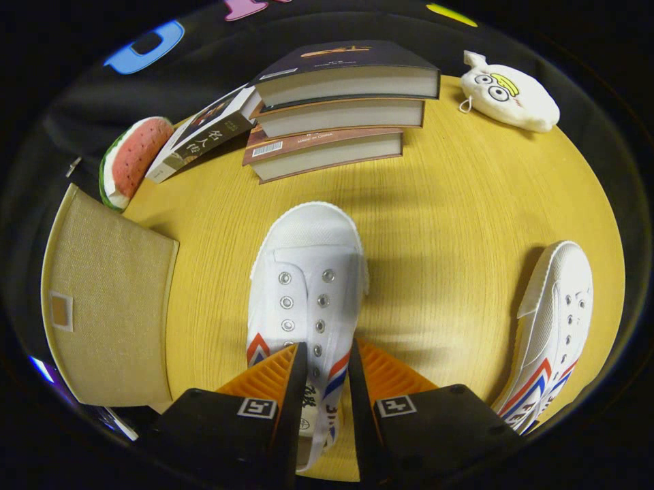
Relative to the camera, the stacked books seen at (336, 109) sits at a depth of 7.0 inches.
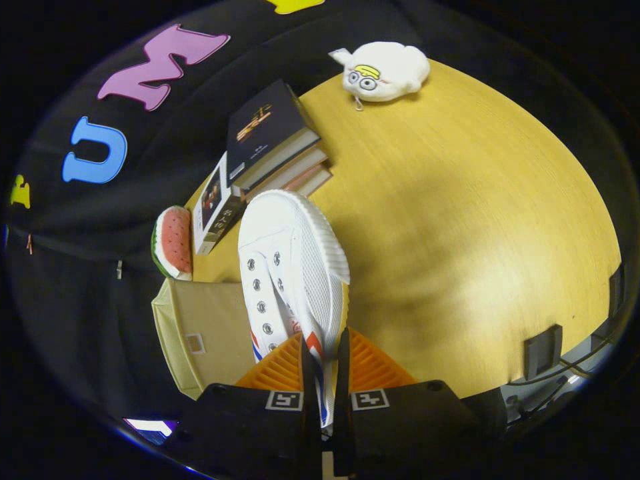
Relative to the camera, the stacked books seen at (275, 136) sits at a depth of 11.4 inches.
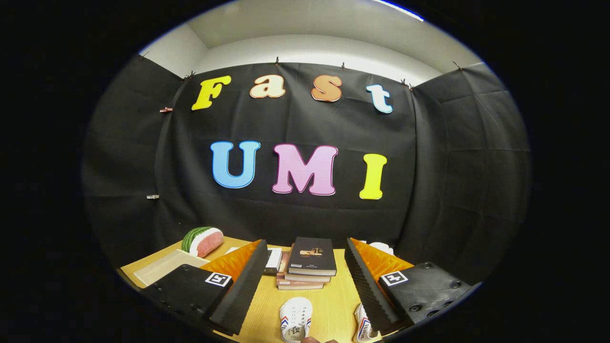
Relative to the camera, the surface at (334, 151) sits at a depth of 36.0 inches.
